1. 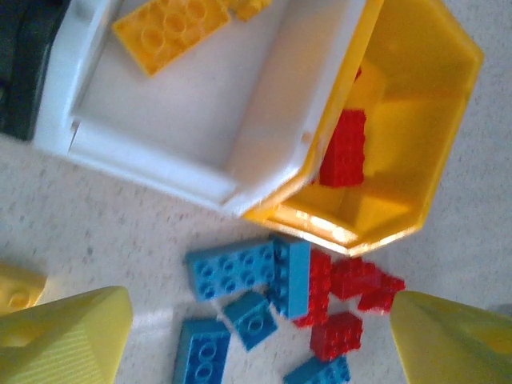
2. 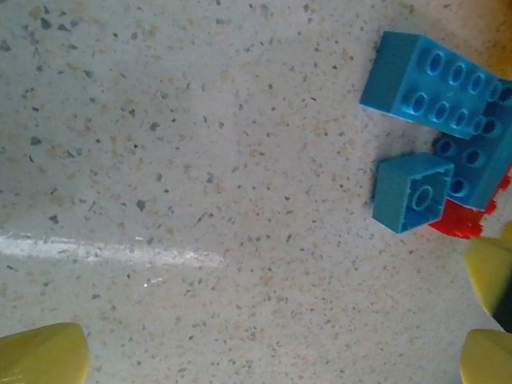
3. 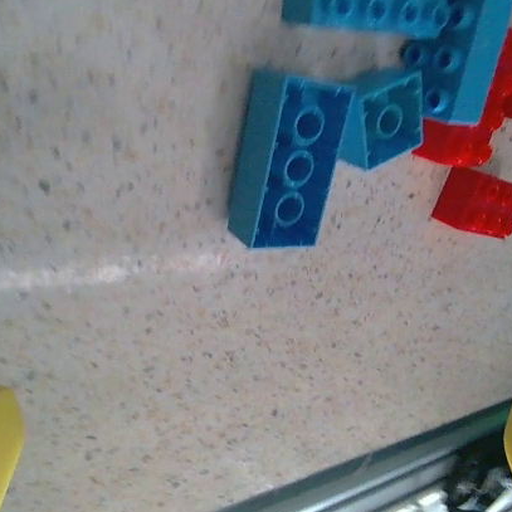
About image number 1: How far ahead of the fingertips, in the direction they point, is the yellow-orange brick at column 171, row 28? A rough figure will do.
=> Looks like 0.13 m.
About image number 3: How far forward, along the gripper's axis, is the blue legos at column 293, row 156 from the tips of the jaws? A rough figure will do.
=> Roughly 0.10 m ahead of the tips.
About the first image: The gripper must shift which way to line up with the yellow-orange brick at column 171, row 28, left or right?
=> Left for the yellow-orange brick at column 171, row 28.
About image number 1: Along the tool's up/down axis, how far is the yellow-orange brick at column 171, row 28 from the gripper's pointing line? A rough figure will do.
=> 0.08 m up.
